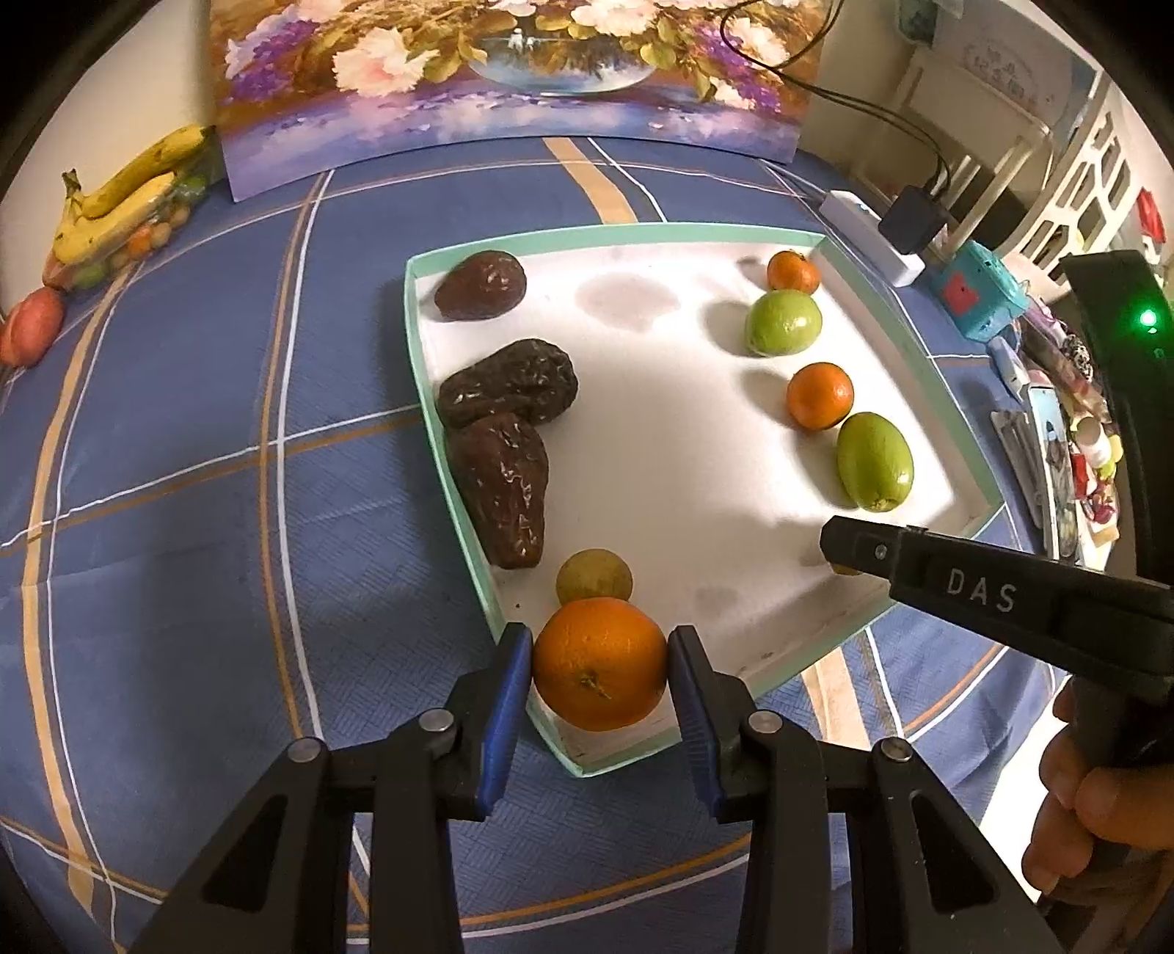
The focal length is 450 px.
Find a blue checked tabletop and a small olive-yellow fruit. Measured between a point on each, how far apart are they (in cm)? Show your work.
Blue checked tabletop: at (221, 478), depth ≈ 15.5 cm
Small olive-yellow fruit: at (593, 577), depth ≈ 14.6 cm
Difference across the image ≈ 17.5 cm
Depth difference = 15.5 − 14.6 = 0.9 cm
Straight-line distance = √(difference across the image² + depth difference²) = √(17.5² + 0.9²) = 17.5 cm
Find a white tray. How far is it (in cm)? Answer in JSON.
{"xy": [685, 453], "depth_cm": 19.4}
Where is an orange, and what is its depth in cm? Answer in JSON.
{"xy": [600, 665], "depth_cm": 11.0}
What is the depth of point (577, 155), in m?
0.286
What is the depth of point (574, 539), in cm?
17.1
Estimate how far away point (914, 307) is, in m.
0.297
